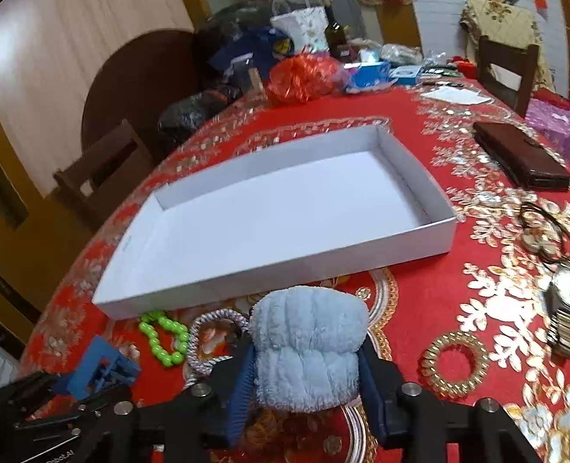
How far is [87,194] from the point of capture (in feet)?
2.391

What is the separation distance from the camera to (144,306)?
8.46 inches

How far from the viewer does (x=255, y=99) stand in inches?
31.51

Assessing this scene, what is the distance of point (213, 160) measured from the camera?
1.610 feet

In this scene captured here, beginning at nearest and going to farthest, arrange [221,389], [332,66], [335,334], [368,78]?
[221,389], [335,334], [368,78], [332,66]

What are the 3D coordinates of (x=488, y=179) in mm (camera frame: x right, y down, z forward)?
(219, -66, 228)

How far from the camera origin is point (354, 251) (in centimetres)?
17.6

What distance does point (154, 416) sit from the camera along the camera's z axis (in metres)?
0.063

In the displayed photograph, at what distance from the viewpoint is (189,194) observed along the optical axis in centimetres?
37.0

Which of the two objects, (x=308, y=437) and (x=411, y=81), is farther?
(x=411, y=81)

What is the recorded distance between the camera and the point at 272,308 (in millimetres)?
106

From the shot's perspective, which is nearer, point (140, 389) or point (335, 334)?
point (335, 334)

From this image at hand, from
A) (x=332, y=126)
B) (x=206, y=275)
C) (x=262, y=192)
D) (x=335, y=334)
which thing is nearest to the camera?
(x=335, y=334)

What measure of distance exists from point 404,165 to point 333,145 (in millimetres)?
106

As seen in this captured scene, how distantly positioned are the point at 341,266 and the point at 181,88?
1432 millimetres

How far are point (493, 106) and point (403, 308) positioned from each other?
0.548 m

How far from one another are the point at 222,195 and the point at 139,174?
772 mm

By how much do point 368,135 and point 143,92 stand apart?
3.900ft

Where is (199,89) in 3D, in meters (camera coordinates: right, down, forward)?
(-0.482, -0.816, 1.321)

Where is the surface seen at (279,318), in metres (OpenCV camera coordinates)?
(-0.002, 0.034, 0.102)

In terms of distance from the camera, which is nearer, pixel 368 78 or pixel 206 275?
pixel 206 275

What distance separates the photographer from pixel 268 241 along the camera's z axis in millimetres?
247

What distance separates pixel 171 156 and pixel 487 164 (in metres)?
0.696
